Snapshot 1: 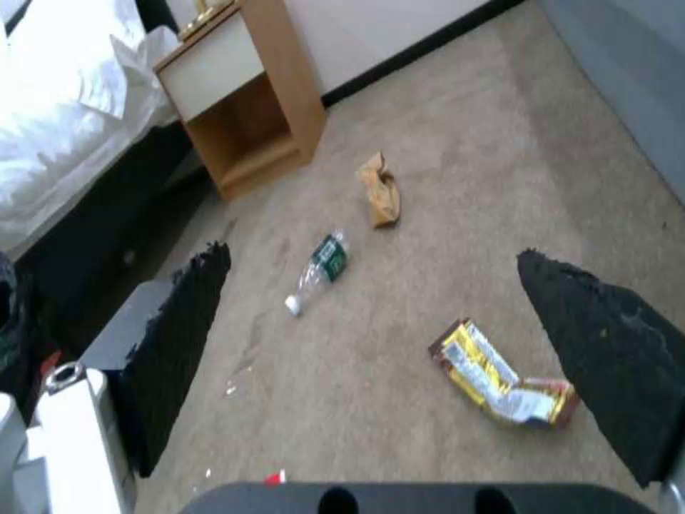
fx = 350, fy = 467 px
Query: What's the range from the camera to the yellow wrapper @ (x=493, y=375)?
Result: 459 mm
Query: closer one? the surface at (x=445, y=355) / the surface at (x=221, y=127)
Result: The surface at (x=445, y=355)
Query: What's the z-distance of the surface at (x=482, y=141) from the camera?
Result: 817 mm
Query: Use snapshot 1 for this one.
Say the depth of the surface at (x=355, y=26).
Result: 1350 mm
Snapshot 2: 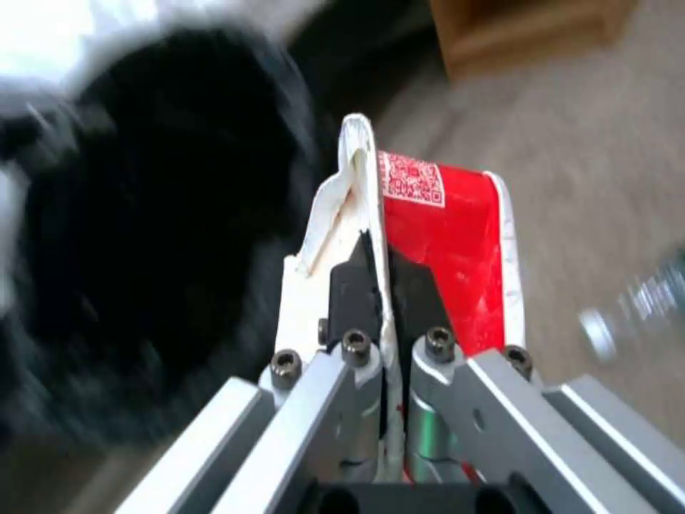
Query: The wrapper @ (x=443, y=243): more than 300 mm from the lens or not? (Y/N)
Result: N
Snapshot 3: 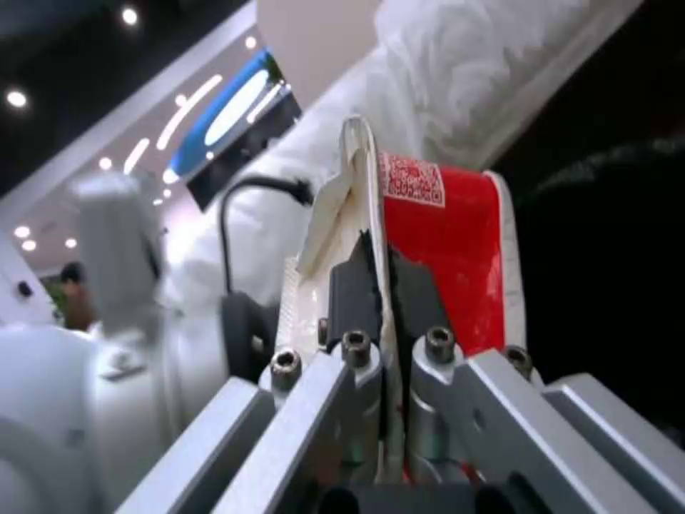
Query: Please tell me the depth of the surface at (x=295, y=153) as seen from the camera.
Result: 496 mm
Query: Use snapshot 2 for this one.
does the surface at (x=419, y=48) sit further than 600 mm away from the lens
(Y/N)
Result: Y
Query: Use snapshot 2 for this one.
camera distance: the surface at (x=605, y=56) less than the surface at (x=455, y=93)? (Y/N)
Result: Y
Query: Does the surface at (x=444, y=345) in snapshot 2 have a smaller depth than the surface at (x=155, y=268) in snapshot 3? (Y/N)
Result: Y
